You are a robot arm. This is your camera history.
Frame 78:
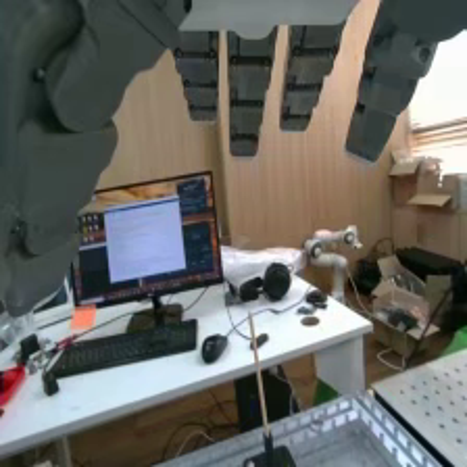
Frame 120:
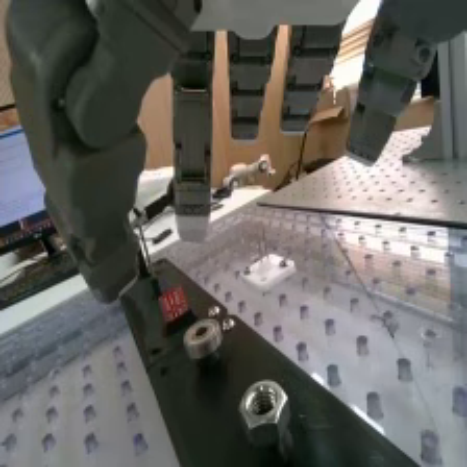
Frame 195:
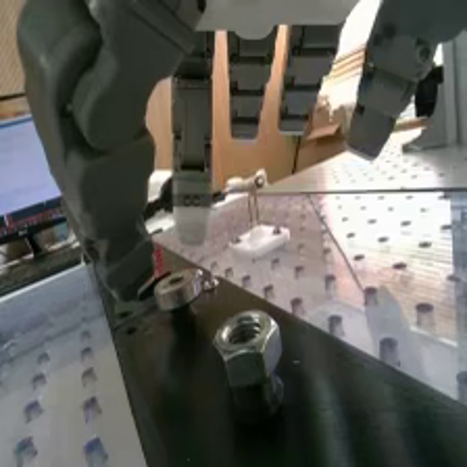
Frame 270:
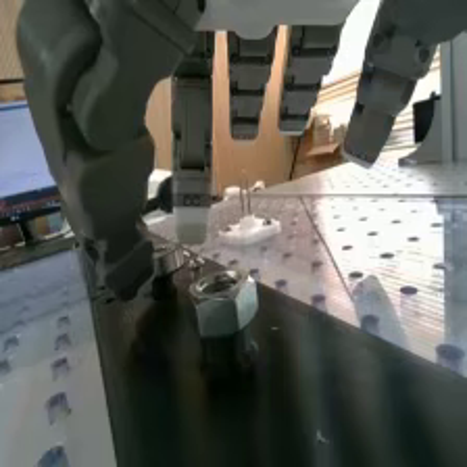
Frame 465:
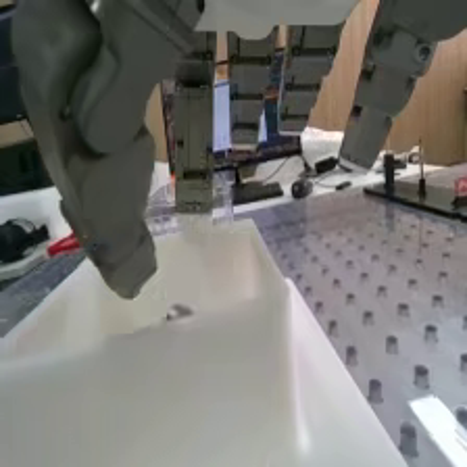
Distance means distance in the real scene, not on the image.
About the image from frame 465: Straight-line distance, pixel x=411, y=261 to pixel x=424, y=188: 20.4 cm.
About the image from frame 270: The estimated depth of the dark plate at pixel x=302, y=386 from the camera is 6.9 cm.
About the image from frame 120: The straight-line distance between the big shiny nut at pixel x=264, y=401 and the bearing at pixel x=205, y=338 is 5.6 cm.
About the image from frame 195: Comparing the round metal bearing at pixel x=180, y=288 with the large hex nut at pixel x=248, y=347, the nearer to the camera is the large hex nut.
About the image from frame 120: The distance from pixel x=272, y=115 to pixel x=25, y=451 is 311.4 cm.
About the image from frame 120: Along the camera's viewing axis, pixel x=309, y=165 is 262.7 cm out.
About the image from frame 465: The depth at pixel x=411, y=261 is 23.8 cm.
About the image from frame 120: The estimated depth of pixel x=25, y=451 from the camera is 17.4 cm.
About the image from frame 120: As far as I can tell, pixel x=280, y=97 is 310.5 cm from the camera.
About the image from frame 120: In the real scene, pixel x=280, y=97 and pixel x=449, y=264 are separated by 314.0 cm, point to point.
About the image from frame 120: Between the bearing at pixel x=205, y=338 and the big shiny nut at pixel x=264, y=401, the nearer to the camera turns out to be the big shiny nut.
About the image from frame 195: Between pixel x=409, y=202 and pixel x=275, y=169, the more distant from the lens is pixel x=275, y=169.
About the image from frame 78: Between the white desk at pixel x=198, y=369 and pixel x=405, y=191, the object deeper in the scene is pixel x=405, y=191.
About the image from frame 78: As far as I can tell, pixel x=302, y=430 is 44.5 cm from the camera.
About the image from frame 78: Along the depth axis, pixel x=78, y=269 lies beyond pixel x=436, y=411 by 55.4 cm.
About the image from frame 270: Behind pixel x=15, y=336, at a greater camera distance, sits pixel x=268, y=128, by 293.1 cm.
